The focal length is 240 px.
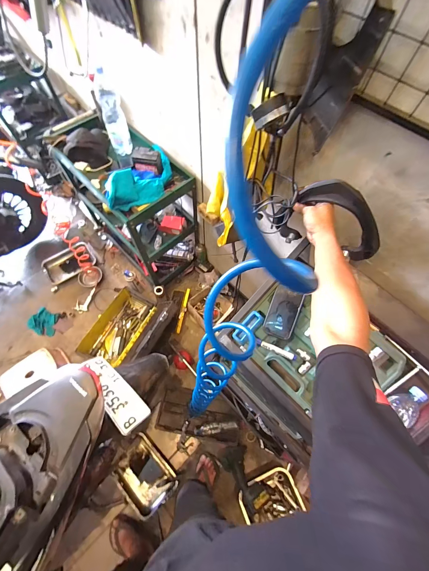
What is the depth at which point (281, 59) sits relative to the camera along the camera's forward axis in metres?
0.392

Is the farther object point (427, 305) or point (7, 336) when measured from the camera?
point (7, 336)

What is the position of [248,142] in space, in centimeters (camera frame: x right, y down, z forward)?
(7.8, -33.0, 56.5)

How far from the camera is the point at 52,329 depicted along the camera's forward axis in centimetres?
155.9

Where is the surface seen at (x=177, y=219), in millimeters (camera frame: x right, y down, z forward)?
(-203, -368, 1360)

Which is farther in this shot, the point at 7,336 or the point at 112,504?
the point at 7,336

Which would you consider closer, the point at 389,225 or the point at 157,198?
the point at 389,225

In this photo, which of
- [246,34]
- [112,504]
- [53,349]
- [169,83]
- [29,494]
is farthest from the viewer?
[53,349]

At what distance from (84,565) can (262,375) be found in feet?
4.581

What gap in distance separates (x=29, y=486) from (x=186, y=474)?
2.851ft

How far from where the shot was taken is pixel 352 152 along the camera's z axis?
554mm

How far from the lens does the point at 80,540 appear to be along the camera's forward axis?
46.46 inches

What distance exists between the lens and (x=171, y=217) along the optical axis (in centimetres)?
135.7

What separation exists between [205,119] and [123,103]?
1.967 ft

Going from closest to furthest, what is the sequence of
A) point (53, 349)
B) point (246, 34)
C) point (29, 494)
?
point (246, 34) → point (29, 494) → point (53, 349)

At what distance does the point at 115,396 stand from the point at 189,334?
77.9 cm

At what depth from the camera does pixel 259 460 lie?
1.286m

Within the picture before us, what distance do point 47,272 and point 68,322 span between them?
17.00 inches

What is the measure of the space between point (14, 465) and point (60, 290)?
4.187ft

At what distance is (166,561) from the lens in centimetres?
44.1

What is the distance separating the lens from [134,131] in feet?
4.005

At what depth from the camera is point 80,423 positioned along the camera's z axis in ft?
1.929

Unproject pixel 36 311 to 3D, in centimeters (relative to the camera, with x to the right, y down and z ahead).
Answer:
(-119.6, 17.5, 164.5)
